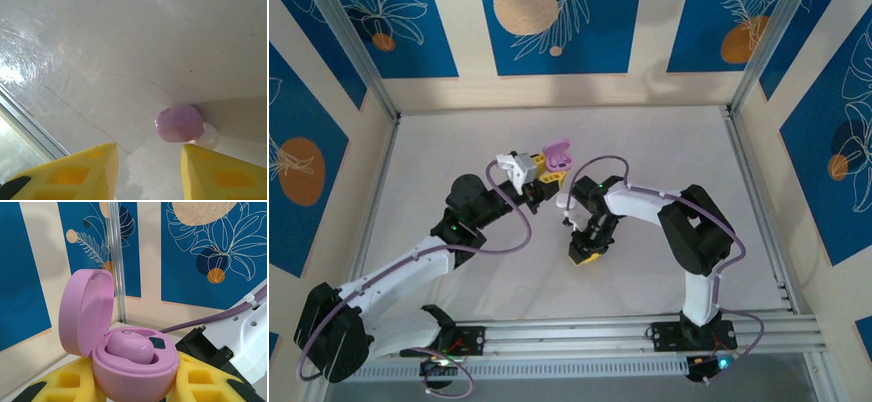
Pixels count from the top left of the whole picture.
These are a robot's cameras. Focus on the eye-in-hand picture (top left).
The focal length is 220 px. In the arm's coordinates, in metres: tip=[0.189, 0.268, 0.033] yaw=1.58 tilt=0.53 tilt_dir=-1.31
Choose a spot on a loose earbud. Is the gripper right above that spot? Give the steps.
Loose earbud: pixel (178, 122)
Where the gripper would land: (160, 137)
Offset right in the picture ≈ 0.008 m
Offset up in the picture ≈ 0.012 m
Picture right, in the arm's axes = (cos(yaw), sin(yaw)) = (cos(1.58), sin(1.58)) = (-0.009, 1.000)
Picture up, in the arm's axes = (-sin(yaw), cos(yaw)) = (-1.000, -0.009)
Move = offset right × picture right + offset up × picture up = 0.008 × (-0.009, 1.000) + 0.012 × (-1.000, -0.009) = (-0.012, 0.008) m
Target = tip + move = (0.189, 0.268) + (-0.012, 0.008) = (0.177, 0.276) m
Distance to move = √((-0.012)² + 0.008²) = 0.014 m
Lined up (within 0.02 m)? 0.014 < 0.02, so yes
